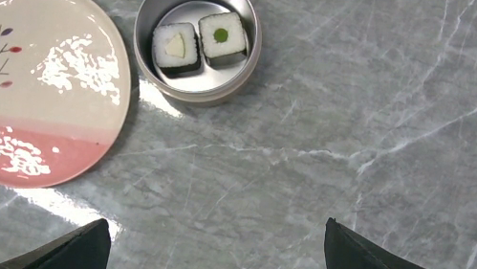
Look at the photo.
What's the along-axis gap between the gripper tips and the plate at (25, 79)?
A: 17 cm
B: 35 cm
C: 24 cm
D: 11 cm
C: 24 cm
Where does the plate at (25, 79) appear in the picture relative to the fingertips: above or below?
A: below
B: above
B: above
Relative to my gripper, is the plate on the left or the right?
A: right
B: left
B: left
